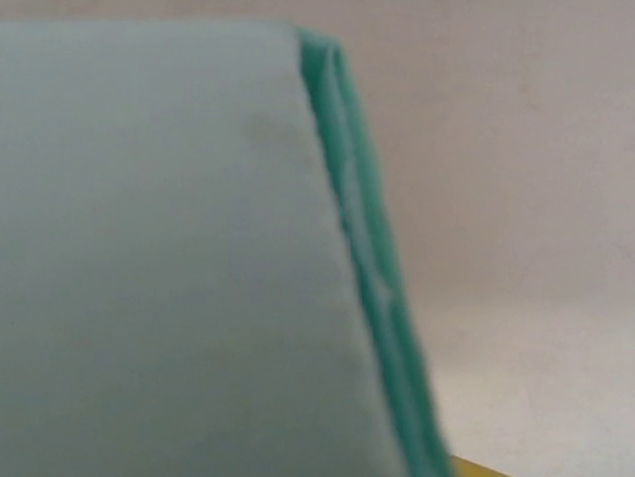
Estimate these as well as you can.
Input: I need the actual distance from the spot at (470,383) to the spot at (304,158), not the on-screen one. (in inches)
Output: 2.5 in
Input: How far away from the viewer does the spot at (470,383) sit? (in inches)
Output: 4.9 in
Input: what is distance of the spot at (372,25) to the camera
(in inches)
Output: 4.0 in
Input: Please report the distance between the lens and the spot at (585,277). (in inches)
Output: 4.9 in
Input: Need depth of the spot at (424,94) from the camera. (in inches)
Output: 4.2 in
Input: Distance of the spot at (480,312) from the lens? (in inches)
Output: 4.7 in
